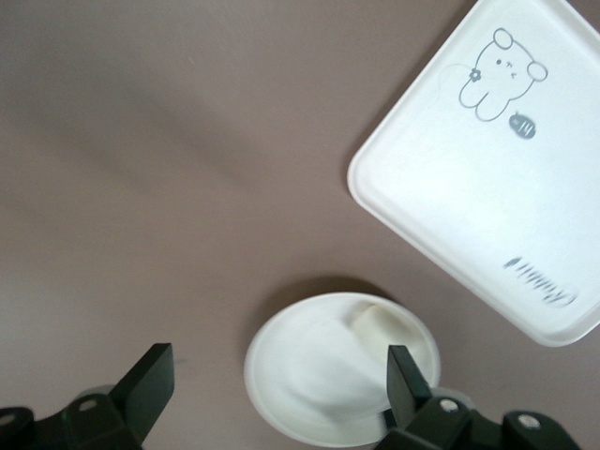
The straight-line distance between the gripper tips and the plate at (x=315, y=360) is 25 cm.
